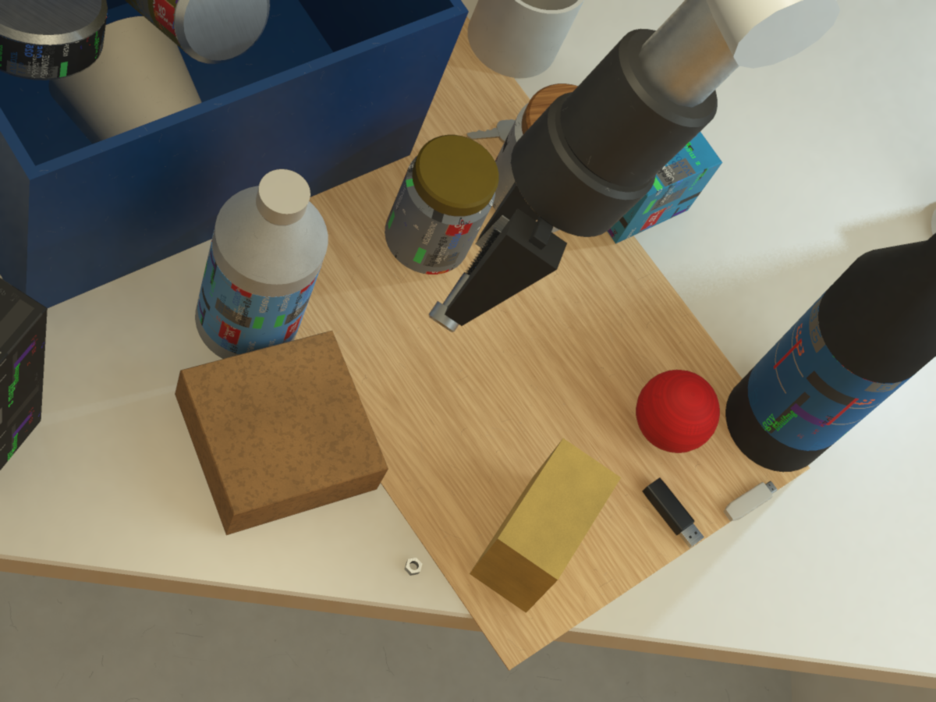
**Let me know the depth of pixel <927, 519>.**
The camera is separated from pixel <927, 519> by 115.5 cm.

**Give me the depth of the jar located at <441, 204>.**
The camera's distance to the jar located at <441, 204> comes out to 105.7 cm.

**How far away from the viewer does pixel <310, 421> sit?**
The distance between the lens and pixel <310, 421> is 102.5 cm.

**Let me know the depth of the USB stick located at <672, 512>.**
From where the picture was taken, the USB stick located at <672, 512> is about 109.4 cm away.

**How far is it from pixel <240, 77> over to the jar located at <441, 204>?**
In the real scene, pixel <240, 77> and the jar located at <441, 204> are separated by 20.8 cm, point to point.

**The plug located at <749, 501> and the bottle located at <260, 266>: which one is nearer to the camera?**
Of the plug located at <749, 501> and the bottle located at <260, 266>, the shallower in depth is the bottle.

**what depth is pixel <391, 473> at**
The distance between the lens and pixel <391, 473> is 106.6 cm.

